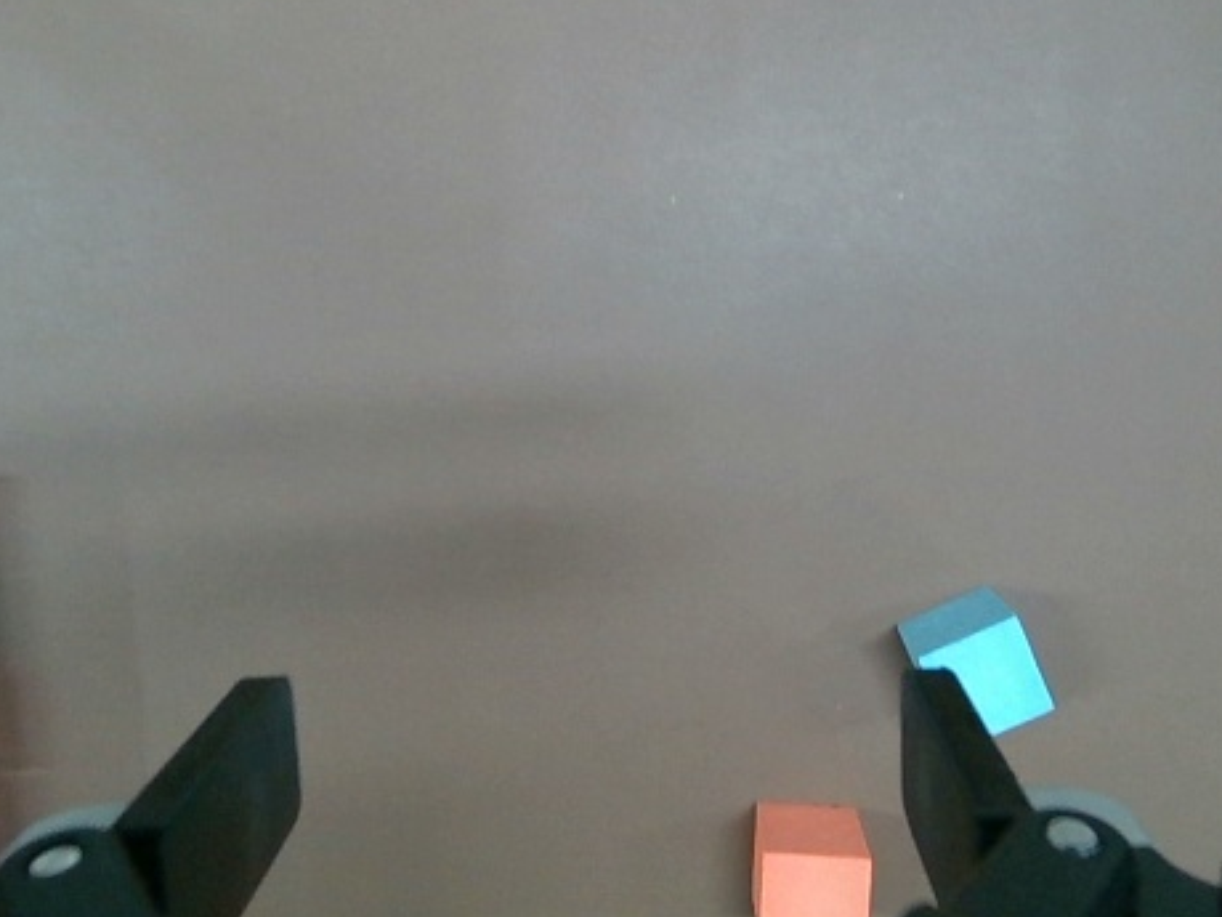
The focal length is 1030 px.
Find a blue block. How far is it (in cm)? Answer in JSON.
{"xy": [968, 636], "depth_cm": 57.4}
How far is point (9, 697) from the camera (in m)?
0.634
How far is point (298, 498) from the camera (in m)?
0.628
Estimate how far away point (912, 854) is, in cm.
63.7
